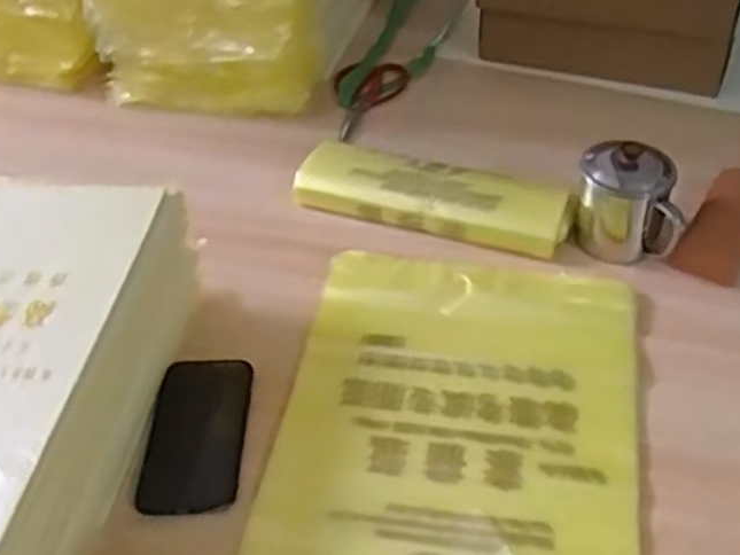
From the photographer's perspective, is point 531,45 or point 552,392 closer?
point 552,392

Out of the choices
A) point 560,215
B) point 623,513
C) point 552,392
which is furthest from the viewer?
point 560,215

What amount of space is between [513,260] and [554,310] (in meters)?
0.077

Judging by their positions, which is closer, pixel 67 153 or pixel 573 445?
pixel 573 445

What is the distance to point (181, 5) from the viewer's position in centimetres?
103.9

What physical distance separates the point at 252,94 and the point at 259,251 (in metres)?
0.244

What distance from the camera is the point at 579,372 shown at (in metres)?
0.756

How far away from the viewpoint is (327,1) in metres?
1.144

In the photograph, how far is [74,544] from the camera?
0.590 meters

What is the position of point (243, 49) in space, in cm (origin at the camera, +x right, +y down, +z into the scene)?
(-15.3, -27.6, 103.8)

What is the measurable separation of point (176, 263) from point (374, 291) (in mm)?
192

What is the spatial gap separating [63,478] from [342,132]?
2.007ft

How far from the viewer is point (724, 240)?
2.901ft

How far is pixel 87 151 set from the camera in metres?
1.113

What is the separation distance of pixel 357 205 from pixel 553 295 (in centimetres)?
24.3

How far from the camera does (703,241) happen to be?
0.881 metres

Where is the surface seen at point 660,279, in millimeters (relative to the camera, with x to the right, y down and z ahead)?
(296, 2, 855)

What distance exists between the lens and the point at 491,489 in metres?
0.668

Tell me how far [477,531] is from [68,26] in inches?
33.80

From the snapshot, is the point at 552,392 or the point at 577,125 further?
the point at 577,125

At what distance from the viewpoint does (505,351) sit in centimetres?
77.6

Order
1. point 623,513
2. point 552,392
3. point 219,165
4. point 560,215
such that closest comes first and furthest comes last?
point 623,513 < point 552,392 < point 560,215 < point 219,165

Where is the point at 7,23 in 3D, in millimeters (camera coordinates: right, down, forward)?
(-478, -335, 1141)
